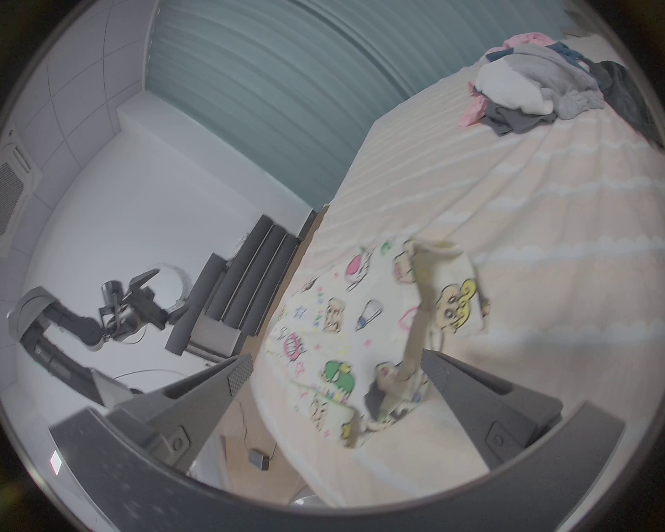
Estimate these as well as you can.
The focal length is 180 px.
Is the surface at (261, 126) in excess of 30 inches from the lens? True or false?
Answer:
true
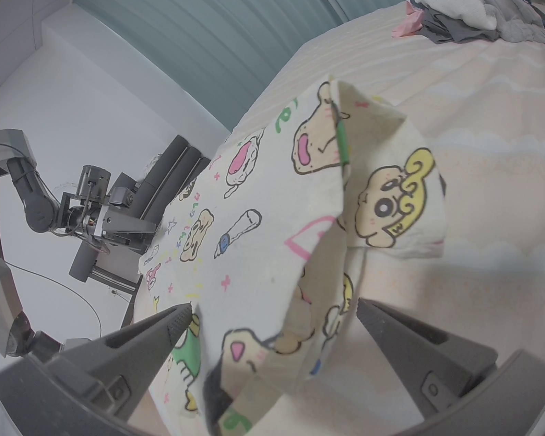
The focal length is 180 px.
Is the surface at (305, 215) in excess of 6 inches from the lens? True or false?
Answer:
false
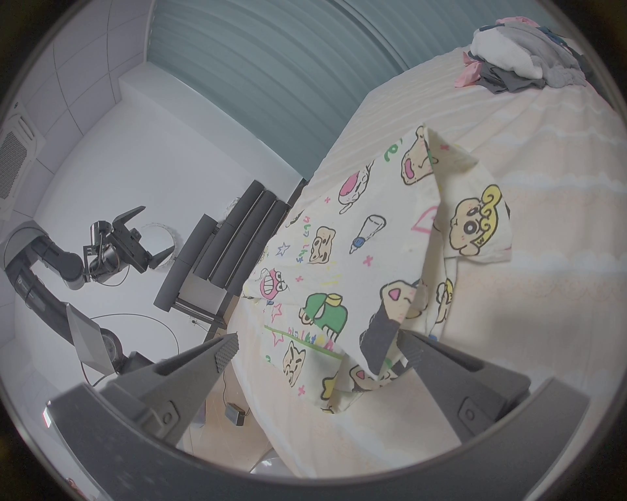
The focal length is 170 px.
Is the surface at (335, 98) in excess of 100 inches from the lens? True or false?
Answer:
false
